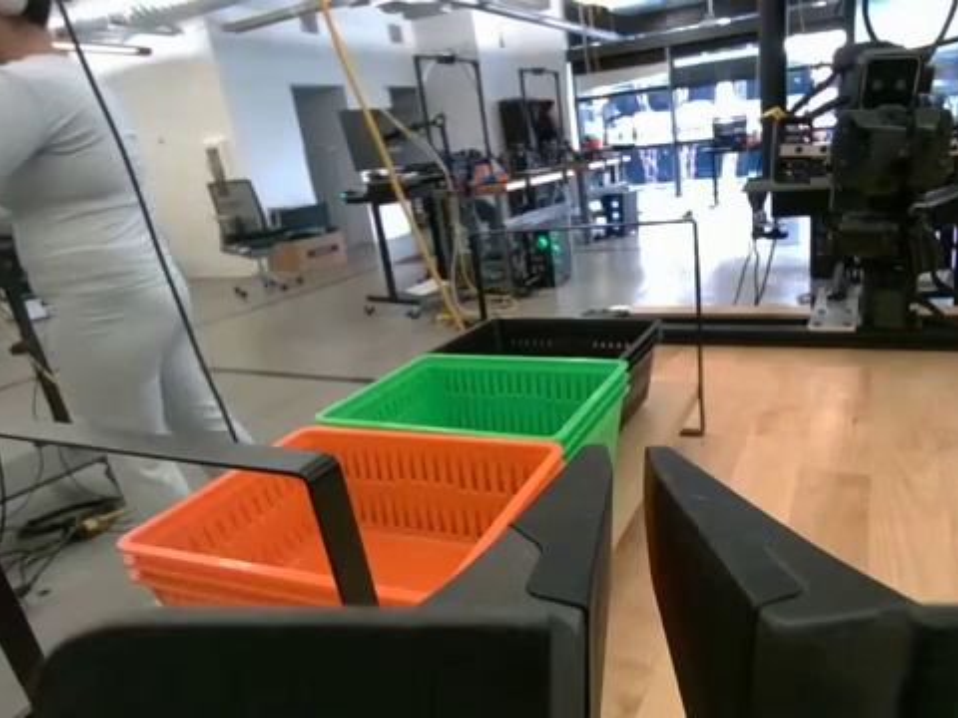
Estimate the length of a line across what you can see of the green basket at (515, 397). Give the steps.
Actual size ≈ 16.5 cm
Edges: (342, 401), (620, 410)
Size in pixels = √((620 − 342)² + (410 − 401)²) = 278 px
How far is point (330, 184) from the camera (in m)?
5.59
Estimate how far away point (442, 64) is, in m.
5.01
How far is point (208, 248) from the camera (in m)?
5.51
